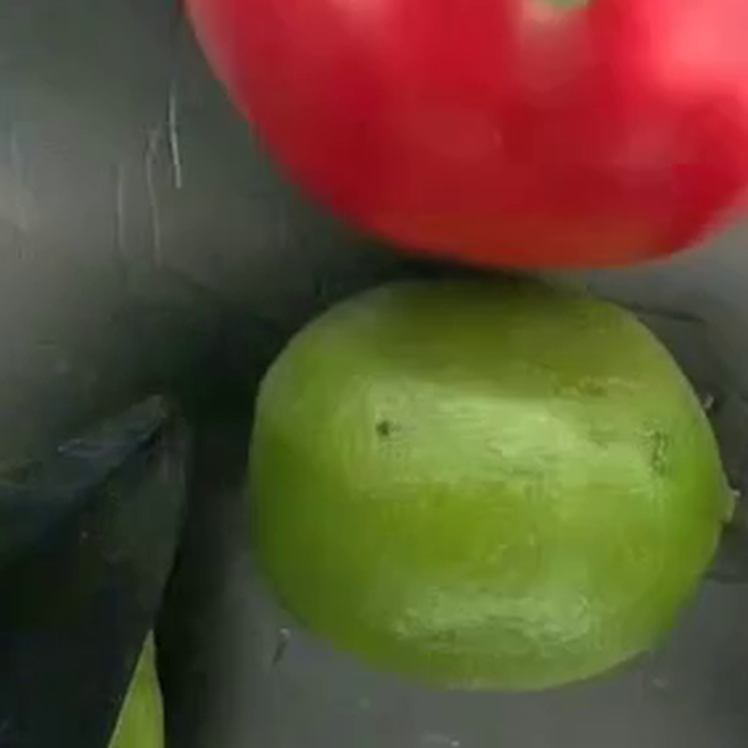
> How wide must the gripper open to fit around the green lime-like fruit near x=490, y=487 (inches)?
2 in.
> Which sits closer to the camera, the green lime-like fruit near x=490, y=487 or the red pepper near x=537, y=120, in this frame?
The red pepper.
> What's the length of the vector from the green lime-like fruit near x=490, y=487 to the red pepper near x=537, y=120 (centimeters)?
4 cm.
